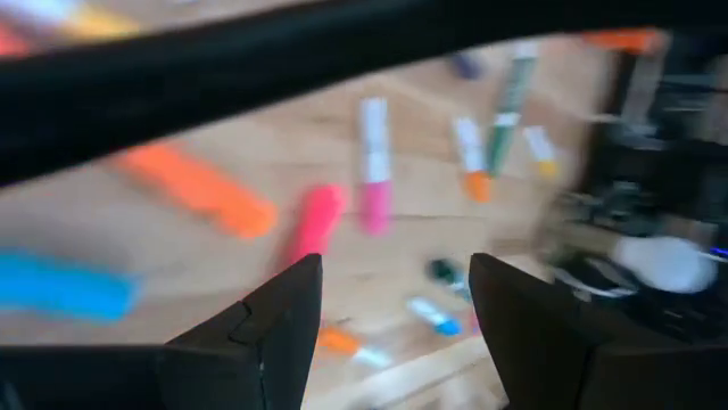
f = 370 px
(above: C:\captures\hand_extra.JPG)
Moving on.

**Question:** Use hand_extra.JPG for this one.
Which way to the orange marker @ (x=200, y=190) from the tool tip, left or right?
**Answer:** Left.

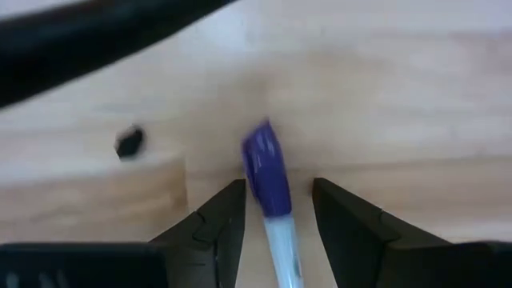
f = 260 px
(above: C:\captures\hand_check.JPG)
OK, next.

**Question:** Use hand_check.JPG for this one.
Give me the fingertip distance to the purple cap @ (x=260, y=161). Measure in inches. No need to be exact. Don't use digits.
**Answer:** One inch.

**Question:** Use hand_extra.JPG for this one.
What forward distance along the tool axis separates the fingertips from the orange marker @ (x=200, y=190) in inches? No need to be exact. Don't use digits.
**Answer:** Two inches.

